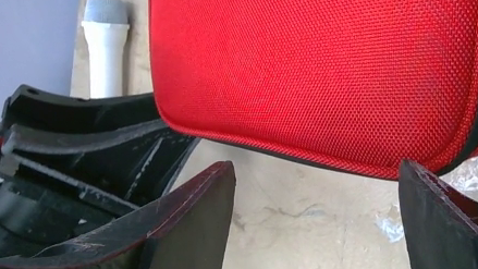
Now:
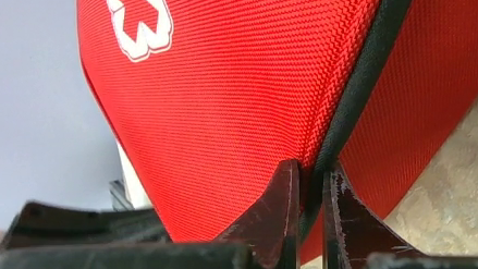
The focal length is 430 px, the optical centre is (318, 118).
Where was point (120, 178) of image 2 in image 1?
hidden
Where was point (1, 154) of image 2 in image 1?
out of view
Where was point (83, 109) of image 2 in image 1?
[38, 32]
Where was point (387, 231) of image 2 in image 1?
on the gripper
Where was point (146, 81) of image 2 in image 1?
out of view
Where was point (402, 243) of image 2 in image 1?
on the gripper
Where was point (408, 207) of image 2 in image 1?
hidden
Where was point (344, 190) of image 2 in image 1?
on the gripper
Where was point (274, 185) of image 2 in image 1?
on the gripper
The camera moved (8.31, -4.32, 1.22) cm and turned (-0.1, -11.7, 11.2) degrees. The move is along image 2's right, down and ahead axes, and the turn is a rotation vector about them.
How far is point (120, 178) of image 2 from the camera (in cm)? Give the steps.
Same point in image 1: hidden, so can't triangulate
Depth by eye ≈ 74.1 cm
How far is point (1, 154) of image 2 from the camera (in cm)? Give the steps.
Same point in image 1: out of view, so can't triangulate
Depth by eye ≈ 62.6 cm
